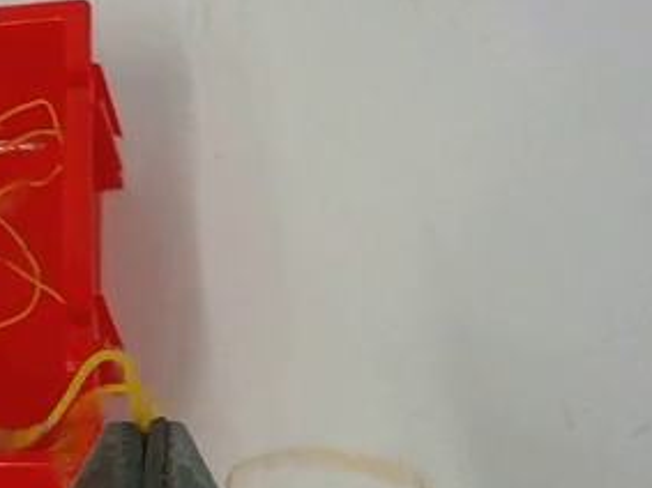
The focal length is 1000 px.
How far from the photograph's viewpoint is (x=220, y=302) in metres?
0.392

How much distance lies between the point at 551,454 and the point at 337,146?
0.486 ft

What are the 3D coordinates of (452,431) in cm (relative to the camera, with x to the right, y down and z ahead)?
(4.5, 6.9, 37.3)

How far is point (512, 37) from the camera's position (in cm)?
44.5

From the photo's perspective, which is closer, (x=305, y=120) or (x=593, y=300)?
(x=593, y=300)

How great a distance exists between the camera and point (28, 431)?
1.174 ft

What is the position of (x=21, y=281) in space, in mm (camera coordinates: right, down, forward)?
(-122, 15, 387)

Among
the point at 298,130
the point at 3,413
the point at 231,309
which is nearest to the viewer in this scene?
the point at 3,413

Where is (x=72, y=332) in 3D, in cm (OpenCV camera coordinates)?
(-8.0, 2.8, 30.4)

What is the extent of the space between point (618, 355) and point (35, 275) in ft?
0.734

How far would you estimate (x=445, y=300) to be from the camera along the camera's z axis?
39.4 centimetres

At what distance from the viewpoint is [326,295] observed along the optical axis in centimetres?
39.4

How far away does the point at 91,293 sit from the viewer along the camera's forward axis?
310mm

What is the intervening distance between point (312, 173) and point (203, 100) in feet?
0.192

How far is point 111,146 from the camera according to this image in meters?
0.366

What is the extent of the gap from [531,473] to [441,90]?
0.162 meters

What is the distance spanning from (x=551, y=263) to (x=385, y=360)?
7.5 centimetres

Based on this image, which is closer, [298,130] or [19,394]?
[19,394]

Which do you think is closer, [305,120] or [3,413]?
[3,413]

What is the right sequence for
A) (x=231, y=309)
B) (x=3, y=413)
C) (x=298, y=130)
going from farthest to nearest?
(x=298, y=130) → (x=231, y=309) → (x=3, y=413)

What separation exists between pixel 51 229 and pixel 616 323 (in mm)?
220

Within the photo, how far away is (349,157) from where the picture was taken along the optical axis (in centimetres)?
42.0

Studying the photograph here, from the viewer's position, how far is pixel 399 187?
1.360 ft
